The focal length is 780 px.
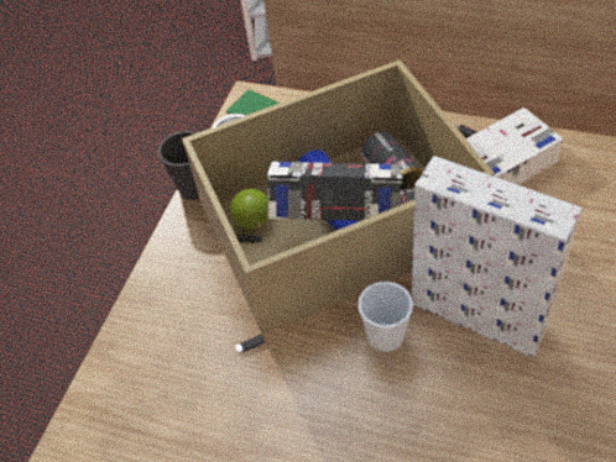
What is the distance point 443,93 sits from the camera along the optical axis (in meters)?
1.747

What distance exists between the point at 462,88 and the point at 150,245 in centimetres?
79.0

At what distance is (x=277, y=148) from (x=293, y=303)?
307 mm

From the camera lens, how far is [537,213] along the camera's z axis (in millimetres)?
971

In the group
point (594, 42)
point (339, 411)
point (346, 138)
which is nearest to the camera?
point (339, 411)

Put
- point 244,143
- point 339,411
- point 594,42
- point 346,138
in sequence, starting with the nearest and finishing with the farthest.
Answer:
point 339,411, point 244,143, point 346,138, point 594,42

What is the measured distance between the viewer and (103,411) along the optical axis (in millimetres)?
1169

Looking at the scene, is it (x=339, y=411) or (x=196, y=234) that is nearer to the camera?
(x=339, y=411)

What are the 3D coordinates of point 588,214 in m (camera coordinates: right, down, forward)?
(0.468, -0.028, 1.321)

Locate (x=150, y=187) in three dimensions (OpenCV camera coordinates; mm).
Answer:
(-481, -134, 2356)

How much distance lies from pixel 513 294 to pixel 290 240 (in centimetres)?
41.1

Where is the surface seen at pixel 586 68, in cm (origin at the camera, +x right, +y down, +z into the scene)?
(56.2, -32.8, 158.2)

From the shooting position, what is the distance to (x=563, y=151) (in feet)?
4.632

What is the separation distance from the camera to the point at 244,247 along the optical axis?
133.5 centimetres

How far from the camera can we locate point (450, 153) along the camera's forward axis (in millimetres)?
1271

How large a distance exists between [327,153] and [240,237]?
236mm

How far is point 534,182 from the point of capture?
1373 mm

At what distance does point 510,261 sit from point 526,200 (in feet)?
0.295

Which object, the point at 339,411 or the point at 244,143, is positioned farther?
the point at 244,143

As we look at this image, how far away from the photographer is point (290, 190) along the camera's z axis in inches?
47.55

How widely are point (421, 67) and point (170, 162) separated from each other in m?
0.634

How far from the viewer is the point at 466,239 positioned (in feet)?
3.422
